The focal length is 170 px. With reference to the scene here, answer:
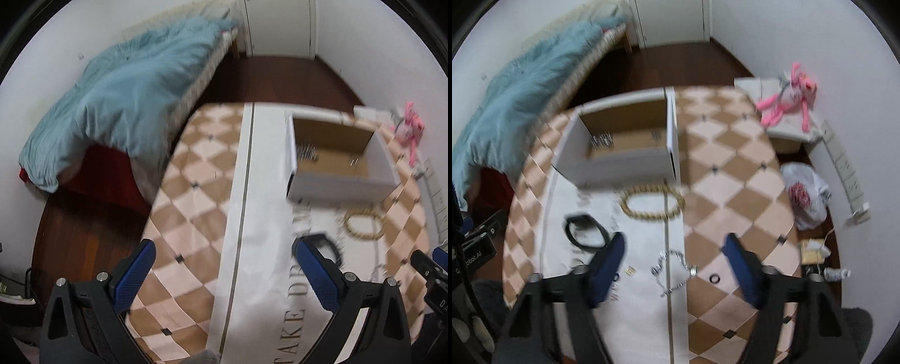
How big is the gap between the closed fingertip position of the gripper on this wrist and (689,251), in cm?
9.7

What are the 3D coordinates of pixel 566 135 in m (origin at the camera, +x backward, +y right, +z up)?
(-0.240, -0.183, 0.094)

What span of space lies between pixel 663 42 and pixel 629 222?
2453 mm

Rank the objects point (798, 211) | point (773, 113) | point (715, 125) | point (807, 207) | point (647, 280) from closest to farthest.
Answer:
point (647, 280) < point (715, 125) < point (807, 207) < point (798, 211) < point (773, 113)

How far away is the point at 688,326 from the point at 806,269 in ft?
2.080

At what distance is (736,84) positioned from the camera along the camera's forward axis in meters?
0.774

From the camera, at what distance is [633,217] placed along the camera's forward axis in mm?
241

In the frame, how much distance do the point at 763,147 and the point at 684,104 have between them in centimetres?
18.9

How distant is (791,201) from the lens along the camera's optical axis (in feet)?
1.779

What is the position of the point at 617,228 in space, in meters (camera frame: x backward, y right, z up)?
(-0.237, -0.083, -0.054)

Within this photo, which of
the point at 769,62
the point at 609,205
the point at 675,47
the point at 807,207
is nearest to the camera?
the point at 609,205

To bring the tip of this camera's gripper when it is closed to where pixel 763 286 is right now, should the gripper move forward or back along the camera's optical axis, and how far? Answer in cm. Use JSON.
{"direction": "back", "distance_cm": 6.5}

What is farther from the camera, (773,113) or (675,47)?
(675,47)

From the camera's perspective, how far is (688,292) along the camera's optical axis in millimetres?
191

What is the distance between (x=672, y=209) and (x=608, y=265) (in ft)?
0.540

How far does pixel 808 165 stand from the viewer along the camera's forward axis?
0.666 m

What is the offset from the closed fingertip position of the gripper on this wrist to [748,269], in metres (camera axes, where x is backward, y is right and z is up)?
(0.054, 0.036, -0.003)

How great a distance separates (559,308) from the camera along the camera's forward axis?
0.597ft

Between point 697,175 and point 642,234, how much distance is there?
0.120 meters

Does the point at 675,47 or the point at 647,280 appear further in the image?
the point at 675,47

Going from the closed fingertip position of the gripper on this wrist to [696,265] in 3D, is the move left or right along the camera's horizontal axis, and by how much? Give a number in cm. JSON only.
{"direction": "right", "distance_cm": 2.7}

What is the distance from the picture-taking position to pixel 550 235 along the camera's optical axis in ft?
0.785

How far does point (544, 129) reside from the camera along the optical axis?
379 millimetres

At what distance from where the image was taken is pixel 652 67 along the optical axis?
132.2cm

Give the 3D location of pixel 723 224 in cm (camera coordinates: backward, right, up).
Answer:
(-22.5, 6.7, -4.6)

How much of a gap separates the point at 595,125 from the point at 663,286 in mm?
304

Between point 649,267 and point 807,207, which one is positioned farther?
point 807,207
